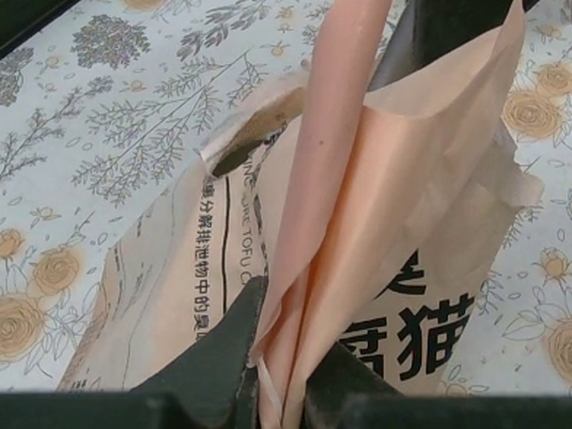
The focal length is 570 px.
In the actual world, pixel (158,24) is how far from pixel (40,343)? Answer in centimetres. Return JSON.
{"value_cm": 26.1}
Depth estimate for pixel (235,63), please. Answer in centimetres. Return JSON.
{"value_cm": 42.9}
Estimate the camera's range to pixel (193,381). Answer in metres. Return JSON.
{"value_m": 0.083}
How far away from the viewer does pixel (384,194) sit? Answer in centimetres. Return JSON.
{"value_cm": 8.4}
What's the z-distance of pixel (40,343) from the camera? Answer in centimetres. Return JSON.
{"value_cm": 32.2}
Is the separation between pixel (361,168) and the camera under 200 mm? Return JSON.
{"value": true}
